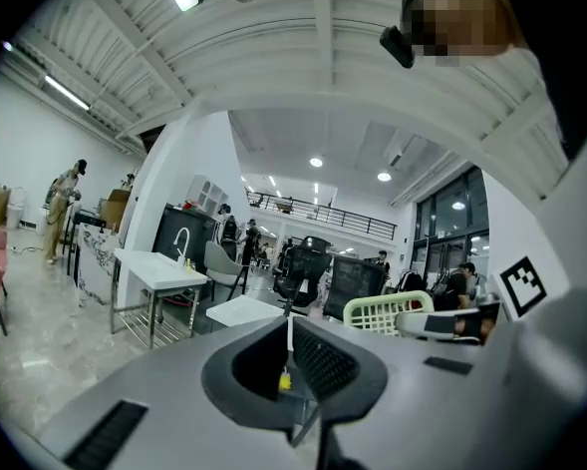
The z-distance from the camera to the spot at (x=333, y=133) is 197 in.
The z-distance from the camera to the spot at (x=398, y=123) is 45 in.
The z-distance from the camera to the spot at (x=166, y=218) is 56 in.
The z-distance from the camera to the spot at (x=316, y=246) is 69 in.
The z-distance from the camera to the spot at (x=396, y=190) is 251 in.
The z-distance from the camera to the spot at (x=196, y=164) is 100 in.
